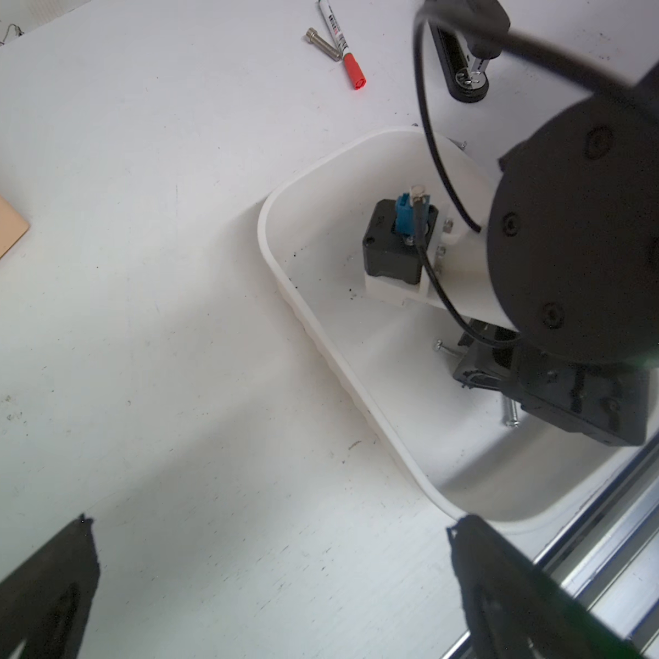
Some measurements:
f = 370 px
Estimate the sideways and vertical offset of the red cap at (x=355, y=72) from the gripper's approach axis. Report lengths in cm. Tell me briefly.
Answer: You'd move 8.0 centimetres to the right and 13.4 centimetres up.
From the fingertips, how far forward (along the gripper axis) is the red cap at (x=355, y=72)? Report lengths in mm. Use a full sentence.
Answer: In the pointing direction, the distance still to close between the jaws and the red cap at (x=355, y=72) is 389 millimetres.
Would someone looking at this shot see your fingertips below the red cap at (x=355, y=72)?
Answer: Yes.
